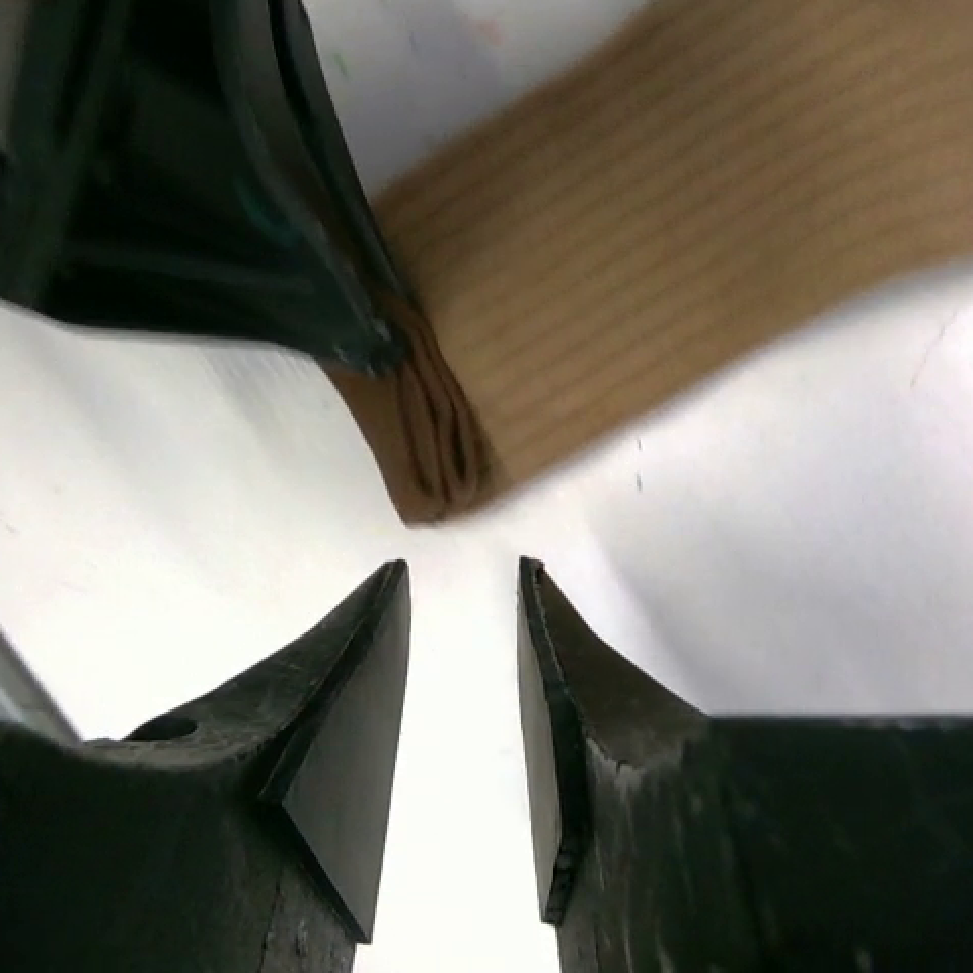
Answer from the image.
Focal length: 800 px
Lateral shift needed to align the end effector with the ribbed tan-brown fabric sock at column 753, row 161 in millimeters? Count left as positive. -62
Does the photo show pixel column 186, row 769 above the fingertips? no
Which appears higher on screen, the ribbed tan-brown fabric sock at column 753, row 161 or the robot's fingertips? the ribbed tan-brown fabric sock at column 753, row 161
